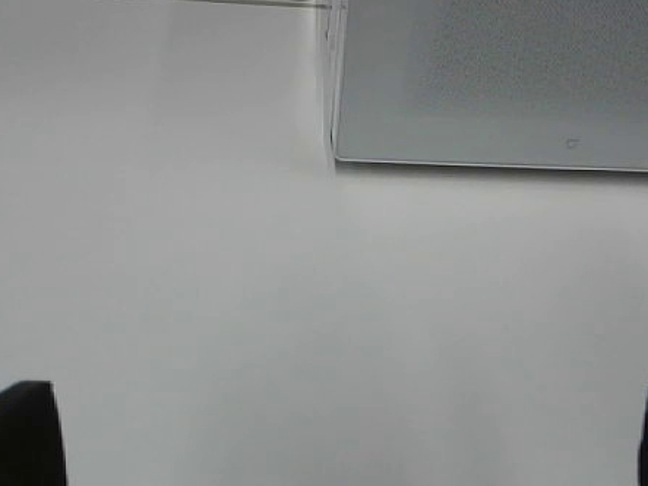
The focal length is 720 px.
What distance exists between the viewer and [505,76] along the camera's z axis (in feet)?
1.46

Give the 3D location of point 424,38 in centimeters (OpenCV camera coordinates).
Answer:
(6.0, -12.0, 42.4)

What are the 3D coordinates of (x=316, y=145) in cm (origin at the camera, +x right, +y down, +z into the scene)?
(-0.5, -7.3, 53.9)

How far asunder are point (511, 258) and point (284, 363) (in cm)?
16.6

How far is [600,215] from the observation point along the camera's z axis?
1.627 ft

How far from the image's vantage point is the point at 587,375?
0.41 meters

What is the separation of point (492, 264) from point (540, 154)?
90 millimetres

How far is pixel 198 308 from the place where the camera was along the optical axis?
0.44m

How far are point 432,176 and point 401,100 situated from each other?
0.262 feet

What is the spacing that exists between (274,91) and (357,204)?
5.56 inches

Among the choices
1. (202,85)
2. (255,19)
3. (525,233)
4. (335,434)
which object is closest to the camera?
(335,434)

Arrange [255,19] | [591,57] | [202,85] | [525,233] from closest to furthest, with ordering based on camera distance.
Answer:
[591,57] → [525,233] → [202,85] → [255,19]

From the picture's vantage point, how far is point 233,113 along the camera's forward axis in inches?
22.15

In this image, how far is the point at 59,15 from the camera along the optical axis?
64.0cm

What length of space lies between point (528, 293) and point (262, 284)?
6.57 inches

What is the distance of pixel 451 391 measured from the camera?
1.321 ft

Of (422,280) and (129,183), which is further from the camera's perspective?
(129,183)

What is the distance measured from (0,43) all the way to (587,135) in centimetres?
46.9

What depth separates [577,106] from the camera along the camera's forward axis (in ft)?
1.51

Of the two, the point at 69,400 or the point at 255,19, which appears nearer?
the point at 69,400

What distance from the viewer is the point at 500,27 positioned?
0.42 m

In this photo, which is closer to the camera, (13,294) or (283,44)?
(13,294)

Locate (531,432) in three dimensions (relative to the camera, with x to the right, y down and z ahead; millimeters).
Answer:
(112, 103, 387)
